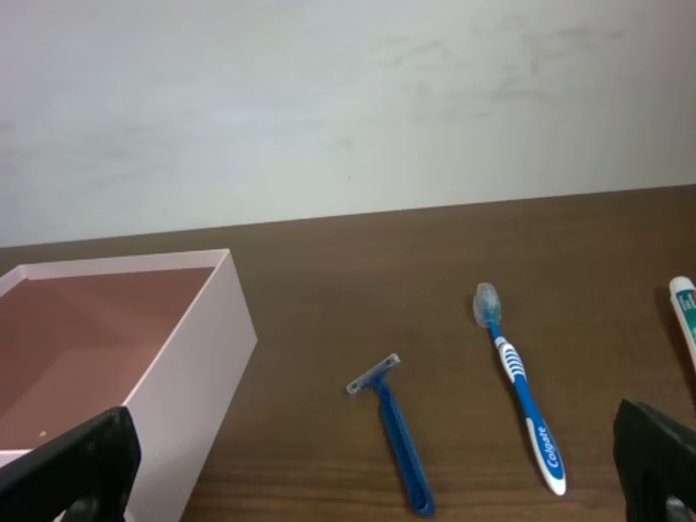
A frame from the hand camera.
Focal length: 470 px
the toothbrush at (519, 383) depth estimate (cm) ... 31.2
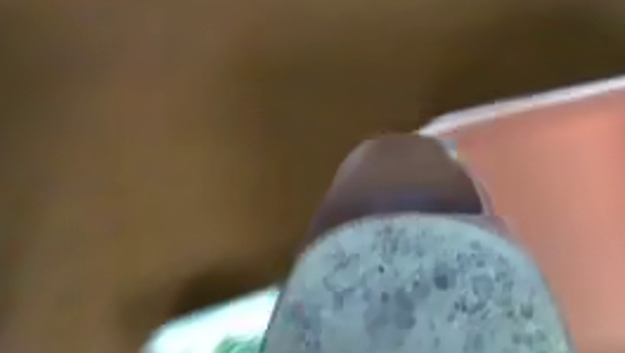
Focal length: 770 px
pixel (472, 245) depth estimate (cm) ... 9.2
